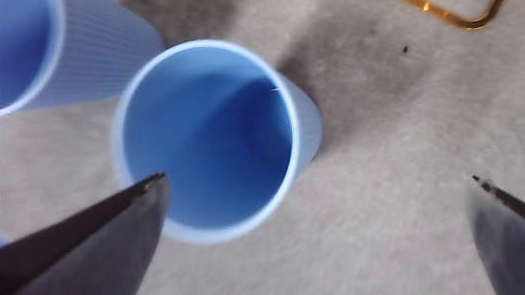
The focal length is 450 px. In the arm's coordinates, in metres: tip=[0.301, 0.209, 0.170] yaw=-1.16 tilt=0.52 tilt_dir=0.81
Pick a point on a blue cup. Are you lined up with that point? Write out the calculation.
Blue cup: pixel (71, 47)
Spot straight below the gripper: (374, 164)
Error right in the image ≈ -0.137 m
Error up in the image ≈ 0.058 m
Image right, in the arm's axes = (cos(yaw), sin(yaw)) = (cos(-1.16), sin(-1.16)) = (0.399, -0.917)
Image up, in the arm's axes = (-sin(yaw), cos(yaw)) = (0.917, 0.399)
Move = error right × image right + error up × image up = -0.137 × (0.399, -0.917) + 0.058 × (0.917, 0.399) = (-0.001, 0.149) m
New position = tip + move = (0.301, 0.209) + (-0.001, 0.149) = (0.300, 0.358) m
Distance to move = √((-0.001)² + 0.149²) = 0.149 m
Lined up (within 0.02 m)? 0.149 ≥ 0.02, so no
